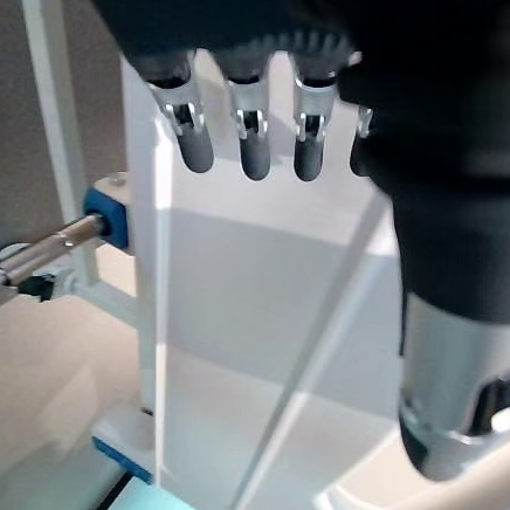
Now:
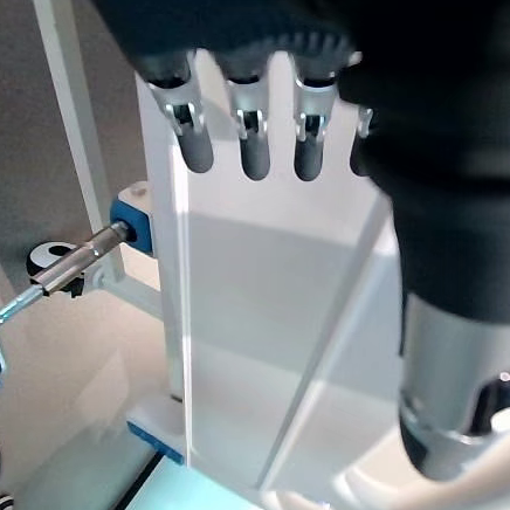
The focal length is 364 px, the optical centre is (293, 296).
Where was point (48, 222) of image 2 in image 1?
[20, 221]
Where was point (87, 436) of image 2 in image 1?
[49, 455]
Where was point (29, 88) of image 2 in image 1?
[10, 80]
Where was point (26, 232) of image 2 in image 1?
out of view
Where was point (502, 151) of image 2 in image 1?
on the gripper
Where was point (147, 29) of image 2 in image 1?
on the gripper
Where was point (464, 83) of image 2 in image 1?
on the gripper
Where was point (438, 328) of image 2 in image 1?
on the gripper
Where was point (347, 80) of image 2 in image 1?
on the gripper
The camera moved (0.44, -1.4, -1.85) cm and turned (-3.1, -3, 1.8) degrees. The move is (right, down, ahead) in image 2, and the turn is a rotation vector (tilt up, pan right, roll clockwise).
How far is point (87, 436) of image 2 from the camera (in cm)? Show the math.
Match in image 1: (49, 455)
Lens distortion: small
With the camera's turn undone = (49, 455) rotated by (3.1, 3, -1.8) degrees = (85, 434)
Disparity in x = 85 - 87 = -2 px, too small to triangulate
Depth ≈ 104.3 cm
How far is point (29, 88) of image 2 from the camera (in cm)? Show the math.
Match in image 1: (10, 80)
Lens distortion: small
With the camera's turn undone = (10, 80) rotated by (3.1, 3, -1.8) degrees = (24, 70)
Disparity in y = 70 - 88 = -18 px
Pixels from centre = 70 - 296 = -226 px
Depth = (focal length × move down - pixels from centre × move ahead) / disparity = (364 × (-1.4) - (-226) × (-1.85)) / (-18) = (-509.6 - 418.1) / (-18) = -927.7 / (-18) = 51.5 cm
